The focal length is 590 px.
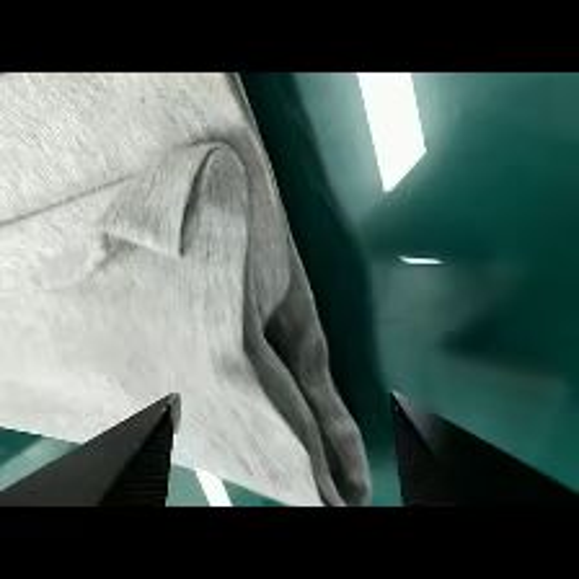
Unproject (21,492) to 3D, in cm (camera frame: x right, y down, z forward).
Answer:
(-4.2, 3.2, 11.0)

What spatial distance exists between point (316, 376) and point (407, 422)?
1.61 inches

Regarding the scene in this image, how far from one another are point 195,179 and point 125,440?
0.227ft

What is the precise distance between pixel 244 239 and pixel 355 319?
0.133ft

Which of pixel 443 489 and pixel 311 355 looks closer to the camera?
pixel 443 489

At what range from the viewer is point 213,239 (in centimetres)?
16.3

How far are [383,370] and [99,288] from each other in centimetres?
10.2

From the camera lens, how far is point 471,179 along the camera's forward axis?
0.436 feet

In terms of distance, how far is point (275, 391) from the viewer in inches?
7.11

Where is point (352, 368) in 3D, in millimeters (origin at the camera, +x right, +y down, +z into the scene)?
(31, 14, 182)

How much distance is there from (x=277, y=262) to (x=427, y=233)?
41mm

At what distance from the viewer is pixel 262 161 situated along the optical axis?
15.1 centimetres

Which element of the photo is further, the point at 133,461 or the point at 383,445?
the point at 383,445

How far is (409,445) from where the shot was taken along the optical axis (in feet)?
0.480

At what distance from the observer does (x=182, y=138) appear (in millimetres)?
160

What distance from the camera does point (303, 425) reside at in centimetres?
18.5

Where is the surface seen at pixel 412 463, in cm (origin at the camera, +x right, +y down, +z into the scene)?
(4.0, 3.5, 14.6)

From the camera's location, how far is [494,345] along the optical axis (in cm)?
15.2

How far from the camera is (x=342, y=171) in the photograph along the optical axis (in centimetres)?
14.9

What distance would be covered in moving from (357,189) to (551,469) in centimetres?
9.2
